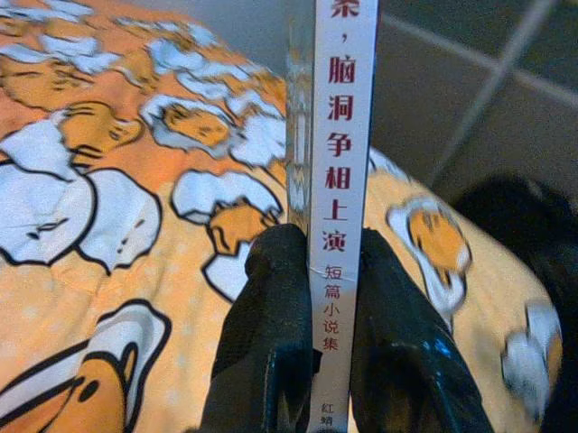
(1) Estimate how far from the lens point (17,187) is.
Solution: It's roughly 36.4 cm from the lens.
(2) what is distance of point (316,400) to the camera
Solution: It's about 8.3 cm away.
(3) Guess how far point (122,207) is from the lens.
Solution: Approximately 38.9 cm.
(4) Estimate the extra distance from the camera to point (81,152) compared with point (237,304).
Solution: Point (81,152) sits 36.8 cm further back.
(5) Which is closer to where the photo was taken from, point (108,163) or point (488,102)?
Solution: Pretty sure it's point (108,163).
(6) Between point (122,207) and point (316,400), what's the distance?
Solution: roughly 36.2 cm
